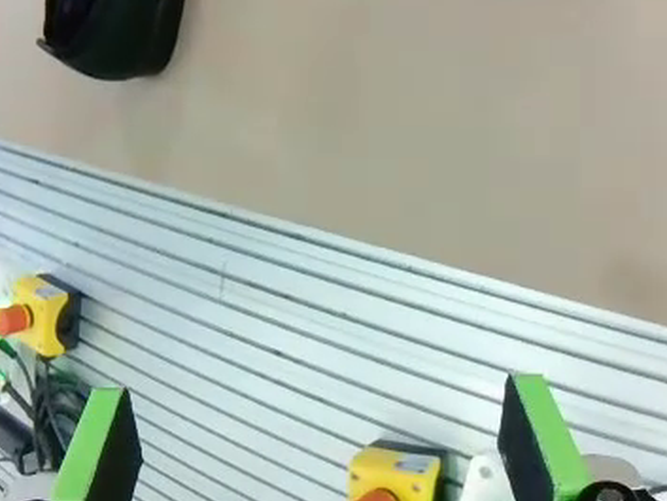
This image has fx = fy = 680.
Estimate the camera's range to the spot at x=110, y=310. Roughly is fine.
Maybe 0.79 m.

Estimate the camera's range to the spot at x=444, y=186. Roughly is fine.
Maybe 0.42 m.

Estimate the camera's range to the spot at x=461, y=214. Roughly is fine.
Maybe 0.42 m.

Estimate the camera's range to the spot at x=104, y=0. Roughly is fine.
Maybe 0.43 m.

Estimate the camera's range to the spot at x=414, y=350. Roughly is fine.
Maybe 0.60 m.

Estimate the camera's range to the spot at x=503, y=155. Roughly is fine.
Maybe 0.40 m.

